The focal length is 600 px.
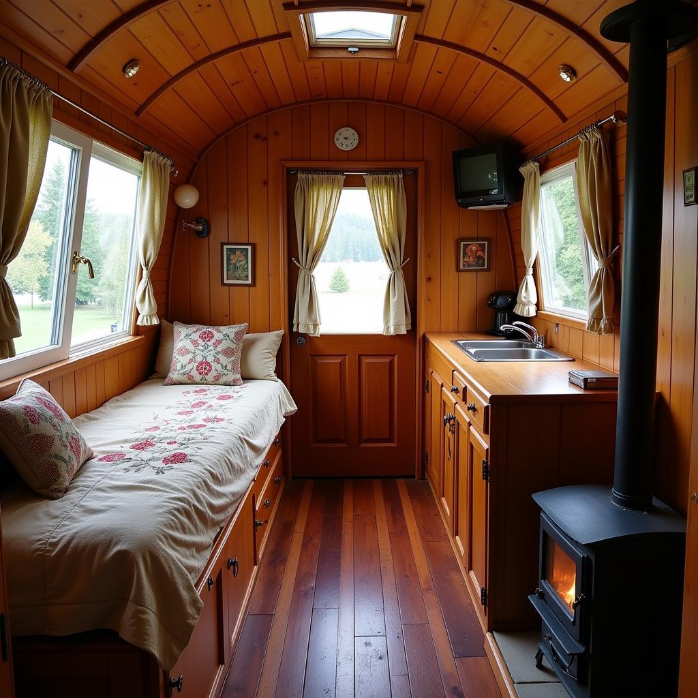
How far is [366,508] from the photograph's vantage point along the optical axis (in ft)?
12.8

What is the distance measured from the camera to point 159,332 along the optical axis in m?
4.05

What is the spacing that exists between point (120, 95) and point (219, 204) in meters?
1.30

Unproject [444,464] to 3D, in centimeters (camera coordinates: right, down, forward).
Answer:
(56, 68, 351)

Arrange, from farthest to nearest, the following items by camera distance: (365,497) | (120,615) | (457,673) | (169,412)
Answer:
1. (365,497)
2. (169,412)
3. (457,673)
4. (120,615)

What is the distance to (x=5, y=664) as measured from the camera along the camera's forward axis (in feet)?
4.05

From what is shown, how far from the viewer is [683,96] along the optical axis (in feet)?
6.77

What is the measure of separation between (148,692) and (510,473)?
1465 mm

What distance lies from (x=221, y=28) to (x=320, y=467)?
115 inches

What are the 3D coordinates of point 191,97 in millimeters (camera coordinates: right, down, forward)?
(-894, -1426, 3398)

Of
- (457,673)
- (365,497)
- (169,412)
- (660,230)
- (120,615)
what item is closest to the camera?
(120,615)

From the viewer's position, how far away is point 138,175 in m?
3.48

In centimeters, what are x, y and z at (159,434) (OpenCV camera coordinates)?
(-79, 36, 252)

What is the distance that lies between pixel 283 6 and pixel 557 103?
142 centimetres

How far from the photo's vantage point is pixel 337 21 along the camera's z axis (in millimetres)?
2998

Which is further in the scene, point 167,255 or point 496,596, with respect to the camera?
point 167,255

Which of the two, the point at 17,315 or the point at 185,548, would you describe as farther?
the point at 17,315

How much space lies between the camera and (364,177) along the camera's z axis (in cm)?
420

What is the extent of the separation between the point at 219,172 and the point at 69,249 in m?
1.61

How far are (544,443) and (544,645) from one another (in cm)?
72

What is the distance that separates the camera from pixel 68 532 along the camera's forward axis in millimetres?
1615

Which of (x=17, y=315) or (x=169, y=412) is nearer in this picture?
(x=17, y=315)

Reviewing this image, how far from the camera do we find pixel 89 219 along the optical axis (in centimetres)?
302
